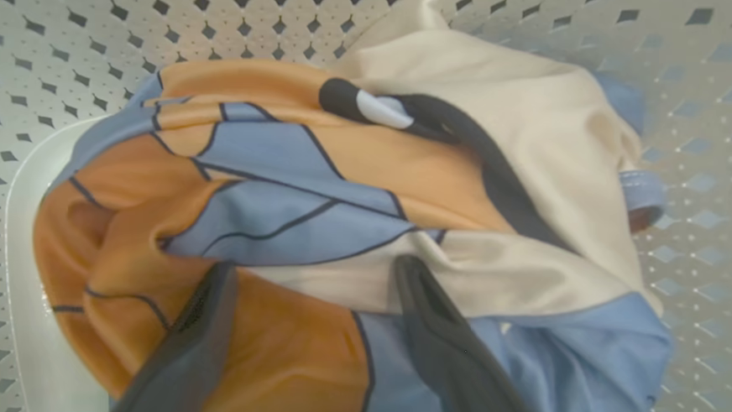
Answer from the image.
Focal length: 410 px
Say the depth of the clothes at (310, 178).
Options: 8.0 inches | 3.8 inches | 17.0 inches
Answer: 3.8 inches
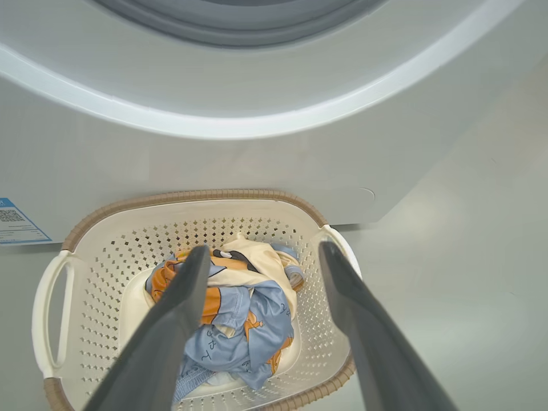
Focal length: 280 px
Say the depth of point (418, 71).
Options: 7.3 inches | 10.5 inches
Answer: 10.5 inches
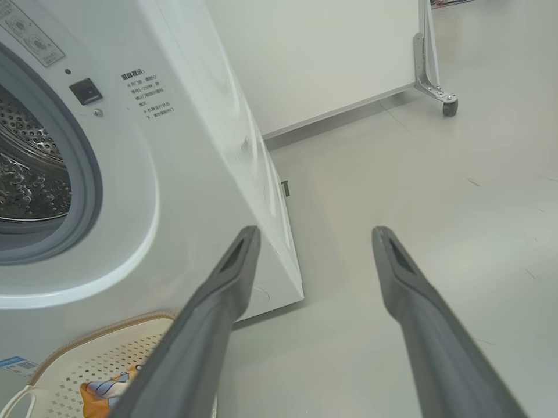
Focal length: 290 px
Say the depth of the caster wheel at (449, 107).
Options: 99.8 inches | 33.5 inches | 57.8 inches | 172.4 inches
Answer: 33.5 inches
